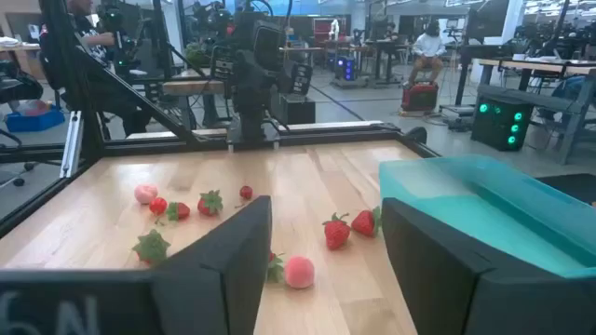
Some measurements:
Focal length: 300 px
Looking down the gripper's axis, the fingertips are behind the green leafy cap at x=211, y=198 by 0.309 m.
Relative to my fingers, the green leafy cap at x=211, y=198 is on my left.
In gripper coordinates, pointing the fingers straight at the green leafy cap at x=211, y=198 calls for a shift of 0.137 m to the left and 0.146 m down.
